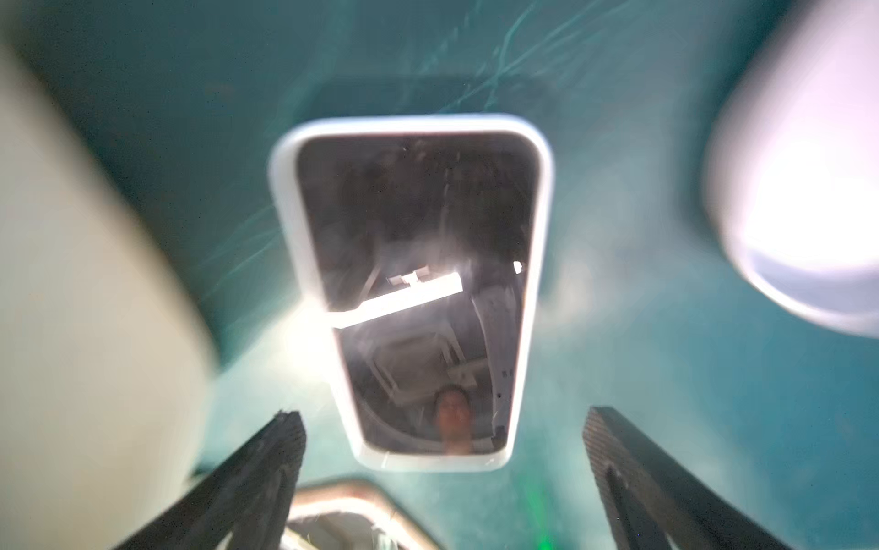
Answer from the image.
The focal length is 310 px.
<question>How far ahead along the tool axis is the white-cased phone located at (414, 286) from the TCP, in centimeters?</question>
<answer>~3.6 cm</answer>
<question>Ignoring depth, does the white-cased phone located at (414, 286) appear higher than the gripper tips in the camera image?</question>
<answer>yes</answer>
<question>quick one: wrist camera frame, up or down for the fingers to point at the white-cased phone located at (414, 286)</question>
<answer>up</answer>
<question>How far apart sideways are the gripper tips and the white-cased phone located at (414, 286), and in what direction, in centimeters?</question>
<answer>left by 1.0 cm</answer>
